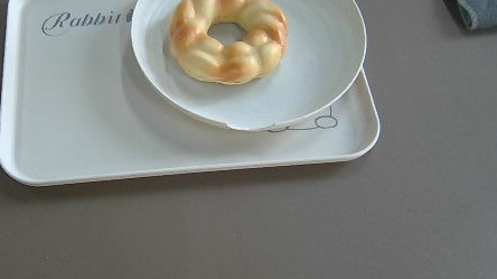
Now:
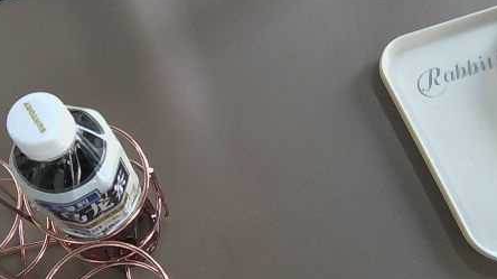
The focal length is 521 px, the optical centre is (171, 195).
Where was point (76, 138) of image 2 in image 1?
out of view
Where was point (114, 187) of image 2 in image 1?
out of view
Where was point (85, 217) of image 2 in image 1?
out of view
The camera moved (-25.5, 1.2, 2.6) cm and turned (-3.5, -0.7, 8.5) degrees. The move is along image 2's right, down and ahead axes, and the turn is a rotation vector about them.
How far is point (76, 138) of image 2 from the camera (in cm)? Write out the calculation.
Same point in image 1: out of view, so can't triangulate
Depth by eye ≈ 27.1 cm
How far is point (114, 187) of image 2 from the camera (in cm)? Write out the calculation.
Same point in image 1: out of view, so can't triangulate
Depth by eye ≈ 29.3 cm
